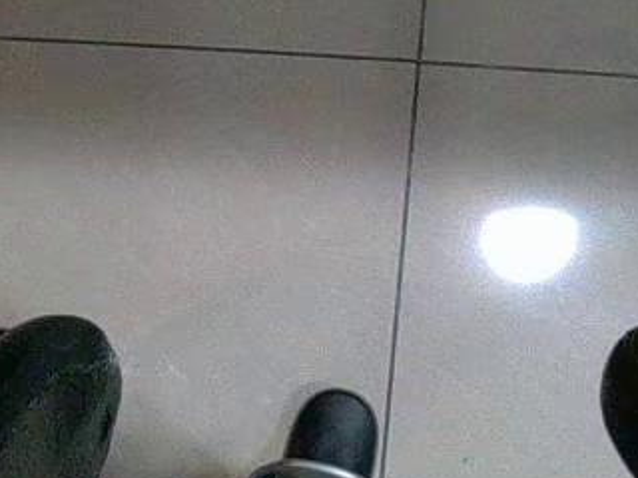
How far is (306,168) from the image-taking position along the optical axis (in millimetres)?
630

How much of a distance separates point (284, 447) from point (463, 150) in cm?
26.4

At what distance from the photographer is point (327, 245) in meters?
0.624

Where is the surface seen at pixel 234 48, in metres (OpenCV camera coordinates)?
(-0.066, -0.147, 0.643)

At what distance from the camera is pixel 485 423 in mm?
601

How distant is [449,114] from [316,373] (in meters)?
0.221

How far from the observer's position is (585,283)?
605mm

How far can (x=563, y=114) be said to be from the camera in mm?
618

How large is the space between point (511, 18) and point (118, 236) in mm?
344

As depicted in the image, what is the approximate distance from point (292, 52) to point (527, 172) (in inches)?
7.94

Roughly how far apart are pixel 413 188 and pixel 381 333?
11.3 cm

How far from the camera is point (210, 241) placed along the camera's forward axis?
631 millimetres

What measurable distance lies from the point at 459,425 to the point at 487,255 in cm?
12.9

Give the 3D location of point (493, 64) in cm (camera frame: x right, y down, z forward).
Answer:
(13.2, -13.1, 62.6)

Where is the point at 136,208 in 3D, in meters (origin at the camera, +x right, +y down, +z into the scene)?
(-0.143, -0.024, 0.637)

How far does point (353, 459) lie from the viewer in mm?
587

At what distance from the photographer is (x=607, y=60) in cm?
61.9

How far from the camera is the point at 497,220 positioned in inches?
24.26
